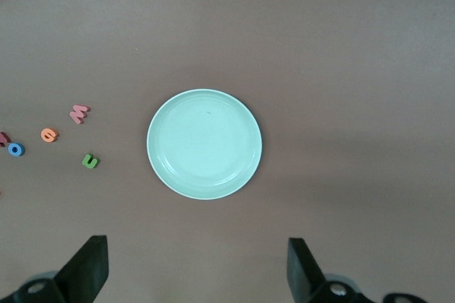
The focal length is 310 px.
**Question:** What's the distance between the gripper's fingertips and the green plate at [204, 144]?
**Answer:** Approx. 15 inches.

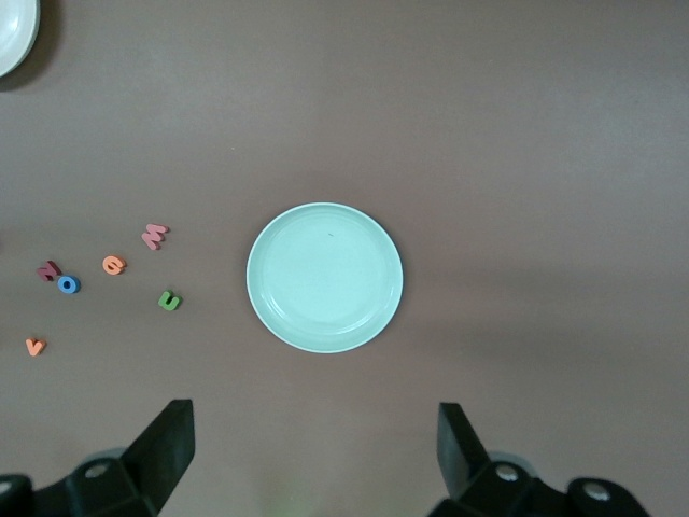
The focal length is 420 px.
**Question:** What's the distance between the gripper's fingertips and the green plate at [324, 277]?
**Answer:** Approx. 15 inches.

